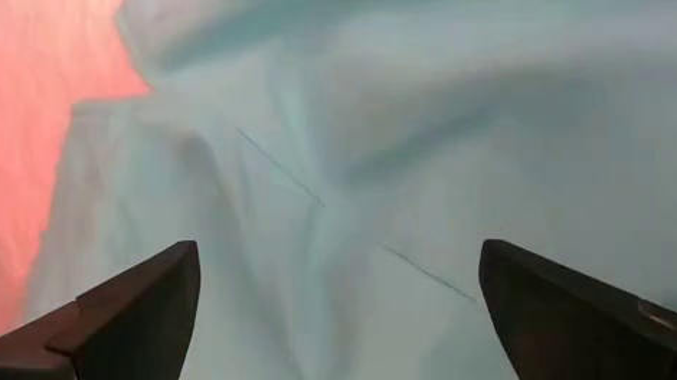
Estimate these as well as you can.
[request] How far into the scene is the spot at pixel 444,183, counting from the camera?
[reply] 15.9 centimeters
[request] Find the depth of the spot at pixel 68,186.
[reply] 17.6 centimeters
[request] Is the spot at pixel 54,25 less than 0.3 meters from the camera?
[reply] yes
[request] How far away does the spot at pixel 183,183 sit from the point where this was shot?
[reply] 17.2 centimeters
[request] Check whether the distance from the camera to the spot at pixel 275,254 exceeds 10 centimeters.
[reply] yes
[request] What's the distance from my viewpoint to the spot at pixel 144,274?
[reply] 8.3 centimeters
